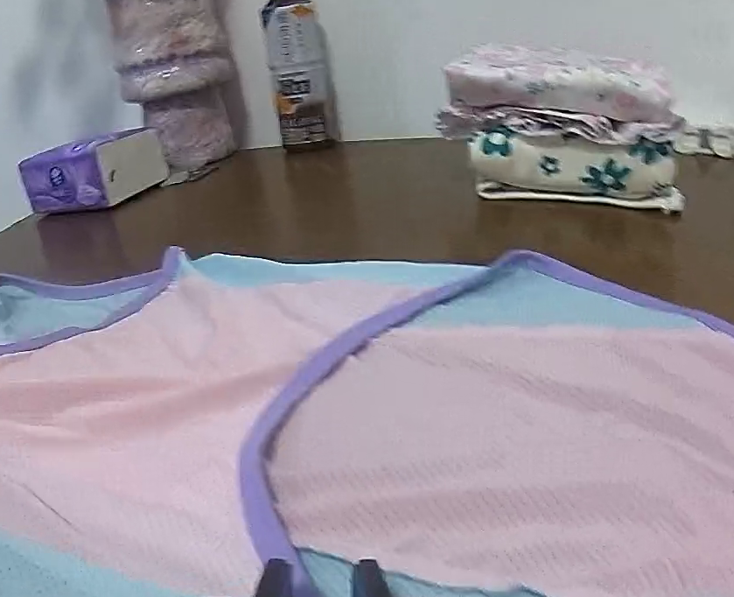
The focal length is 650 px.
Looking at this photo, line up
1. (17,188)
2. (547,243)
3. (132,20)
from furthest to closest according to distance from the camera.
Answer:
(17,188) > (132,20) > (547,243)

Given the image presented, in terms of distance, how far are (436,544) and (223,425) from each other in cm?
10.9

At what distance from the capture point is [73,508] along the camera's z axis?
21.8 cm

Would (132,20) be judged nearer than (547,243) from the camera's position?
No

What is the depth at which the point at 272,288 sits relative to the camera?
367 millimetres

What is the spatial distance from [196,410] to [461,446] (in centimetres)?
11.4

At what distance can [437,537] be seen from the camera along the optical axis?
0.192 metres

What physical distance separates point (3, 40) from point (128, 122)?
0.965ft

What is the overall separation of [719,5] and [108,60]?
30.24 inches

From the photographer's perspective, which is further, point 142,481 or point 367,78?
point 367,78

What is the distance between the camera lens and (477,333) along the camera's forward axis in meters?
0.303

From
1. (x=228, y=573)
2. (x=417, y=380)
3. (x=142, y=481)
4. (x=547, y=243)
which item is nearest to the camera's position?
(x=228, y=573)

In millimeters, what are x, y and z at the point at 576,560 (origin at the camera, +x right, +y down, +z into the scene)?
(63, 75, 175)

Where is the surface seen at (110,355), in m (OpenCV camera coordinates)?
(-0.135, 0.027, 0.327)

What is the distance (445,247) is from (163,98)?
45.3cm

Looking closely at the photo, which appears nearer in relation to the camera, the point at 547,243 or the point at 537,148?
the point at 547,243

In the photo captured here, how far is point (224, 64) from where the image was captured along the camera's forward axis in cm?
73.5

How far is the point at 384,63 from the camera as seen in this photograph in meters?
0.718

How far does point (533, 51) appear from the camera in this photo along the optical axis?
48.8 centimetres

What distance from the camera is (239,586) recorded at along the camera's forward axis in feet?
0.585

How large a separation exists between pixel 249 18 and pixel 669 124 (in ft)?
1.732

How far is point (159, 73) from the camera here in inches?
26.93

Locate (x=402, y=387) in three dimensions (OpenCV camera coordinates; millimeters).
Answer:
(15, 36, 268)
